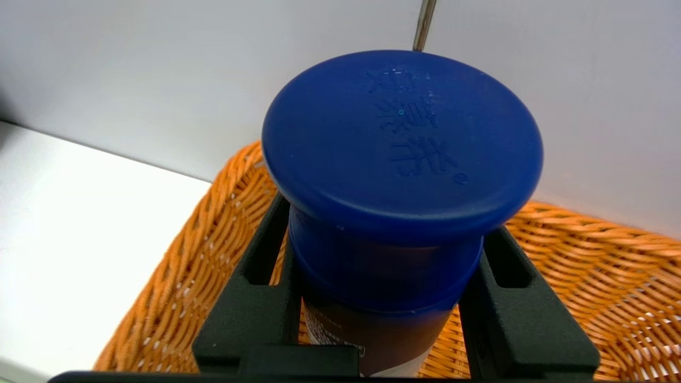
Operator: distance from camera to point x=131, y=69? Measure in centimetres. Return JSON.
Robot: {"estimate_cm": 21.8}
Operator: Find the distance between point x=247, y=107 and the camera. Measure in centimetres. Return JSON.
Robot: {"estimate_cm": 21.3}
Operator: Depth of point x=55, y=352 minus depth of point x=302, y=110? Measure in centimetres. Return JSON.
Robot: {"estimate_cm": 14.9}
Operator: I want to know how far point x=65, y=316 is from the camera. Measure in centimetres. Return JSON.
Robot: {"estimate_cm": 22.8}
